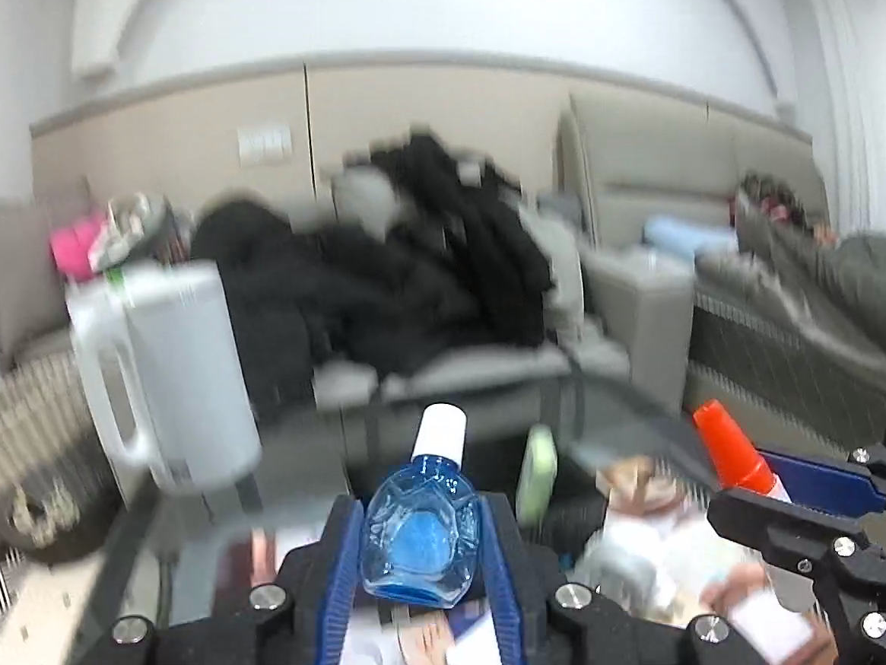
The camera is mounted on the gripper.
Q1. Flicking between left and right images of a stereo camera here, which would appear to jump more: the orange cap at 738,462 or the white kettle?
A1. The orange cap.

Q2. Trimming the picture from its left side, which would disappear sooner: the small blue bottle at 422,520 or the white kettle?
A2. The white kettle.

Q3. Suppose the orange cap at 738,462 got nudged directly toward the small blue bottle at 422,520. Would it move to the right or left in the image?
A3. Left.

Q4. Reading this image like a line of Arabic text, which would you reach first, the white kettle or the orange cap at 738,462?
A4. The orange cap.

